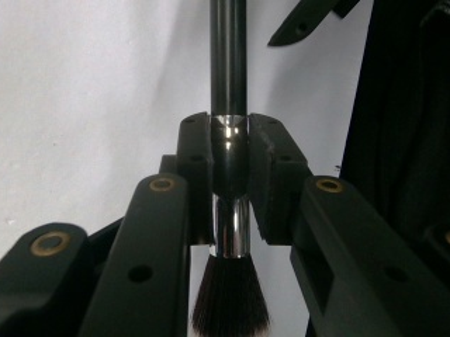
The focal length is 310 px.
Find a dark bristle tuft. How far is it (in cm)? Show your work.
Pixel: (229, 315)
Edge pixels: (198, 296), (262, 296)
Span in pixels = 262 - 198 = 64 px
True span ≈ 2.1 cm
Distance from the camera = focal length · true span / span in pixels = 310 · 2.1 / 64 = 10.2 cm
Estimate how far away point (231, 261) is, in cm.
9.9
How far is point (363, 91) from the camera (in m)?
0.179
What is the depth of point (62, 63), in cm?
15.1
